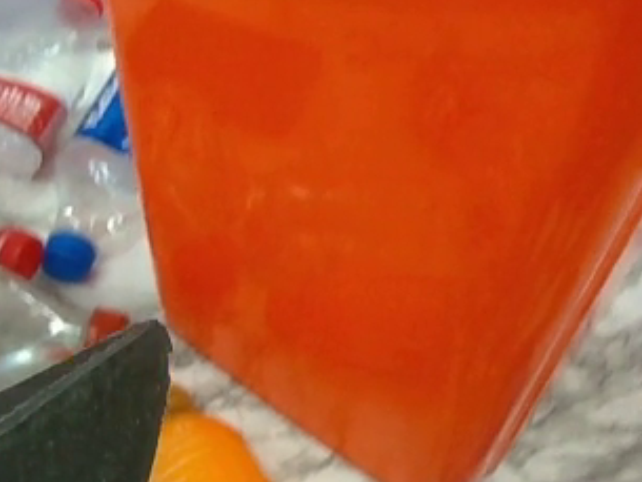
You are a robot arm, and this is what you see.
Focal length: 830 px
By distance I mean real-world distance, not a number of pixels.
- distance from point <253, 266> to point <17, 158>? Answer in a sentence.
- Measured point to point, point <253, 266> and point <17, 158> are 25.3 cm apart.
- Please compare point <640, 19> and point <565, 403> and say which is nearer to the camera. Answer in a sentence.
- In the depth comparison of point <640, 19> and point <565, 403>, the closer one is point <640, 19>.
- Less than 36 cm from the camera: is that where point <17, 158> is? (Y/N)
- N.
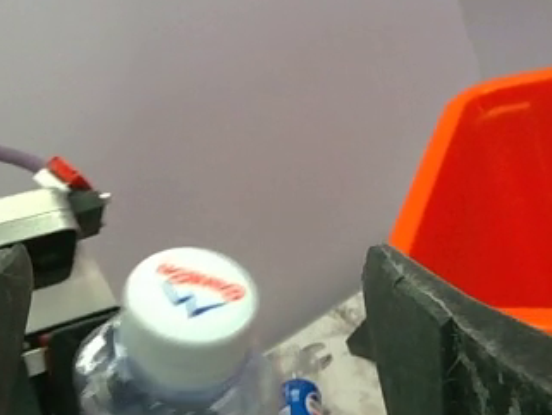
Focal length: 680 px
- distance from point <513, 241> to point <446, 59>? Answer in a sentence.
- Measured point to point, point <513, 241> and point <446, 59> are 50.9 cm apart.
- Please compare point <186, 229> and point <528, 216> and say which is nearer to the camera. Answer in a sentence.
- In the depth comparison of point <186, 229> and point <528, 216>, the closer one is point <528, 216>.
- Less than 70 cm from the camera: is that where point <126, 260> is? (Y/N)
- N.
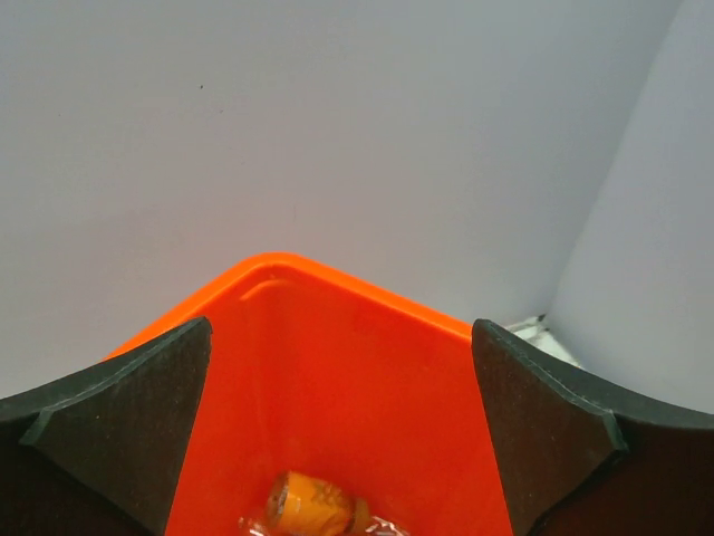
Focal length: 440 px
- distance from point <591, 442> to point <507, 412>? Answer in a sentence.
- Measured point to point, point <591, 442> and point <507, 412> are 4.3 cm apart.
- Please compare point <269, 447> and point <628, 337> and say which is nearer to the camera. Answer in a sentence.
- In the depth comparison of point <269, 447> and point <628, 337>, the closer one is point <269, 447>.
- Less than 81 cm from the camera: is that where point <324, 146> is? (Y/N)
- Y.
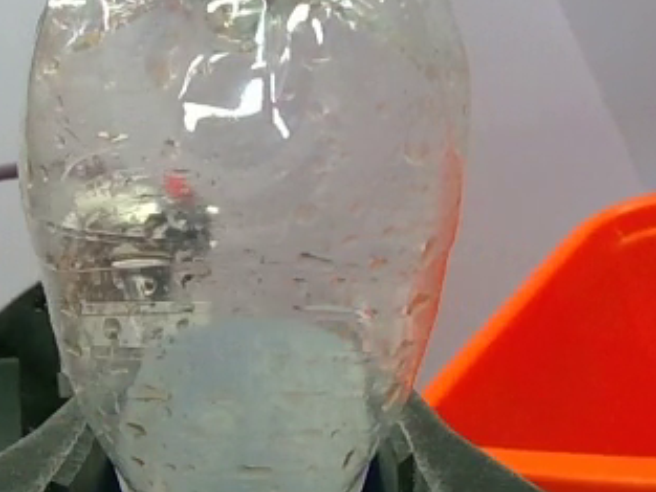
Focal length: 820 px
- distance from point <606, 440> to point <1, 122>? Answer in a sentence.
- Measured point to point, point <606, 440> and point <1, 122> are 62.8 cm apart.
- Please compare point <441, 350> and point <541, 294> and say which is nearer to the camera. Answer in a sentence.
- In the depth comparison of point <441, 350> and point <541, 294>, the closer one is point <541, 294>.
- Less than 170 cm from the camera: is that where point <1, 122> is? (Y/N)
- Y.
